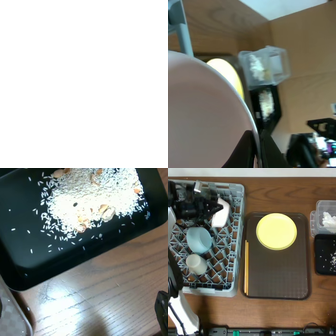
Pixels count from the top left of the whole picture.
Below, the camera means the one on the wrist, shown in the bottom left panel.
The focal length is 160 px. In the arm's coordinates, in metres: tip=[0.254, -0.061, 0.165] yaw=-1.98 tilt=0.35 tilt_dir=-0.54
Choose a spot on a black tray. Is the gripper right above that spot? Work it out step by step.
Black tray: pixel (9, 249)
Going straight down, the gripper lands at: (70, 261)
Offset right in the image ~ -0.105 m
Offset up in the image ~ 0.020 m
Image right, in the arm's axes = (cos(yaw), sin(yaw)) = (cos(-1.98), sin(-1.98)) = (-0.398, -0.917)
Image up, in the arm's axes = (-sin(yaw), cos(yaw)) = (0.917, -0.398)
Move = offset right * image right + offset up * image up = -0.105 * (-0.398, -0.917) + 0.020 * (0.917, -0.398) = (0.060, 0.088) m
Goal = tip + move = (0.254, -0.061) + (0.060, 0.088) = (0.314, 0.027) m
Distance to move = sqrt(0.060**2 + 0.088**2) = 0.107 m
Lined up (within 0.02 m)? 0.107 >= 0.02, so no
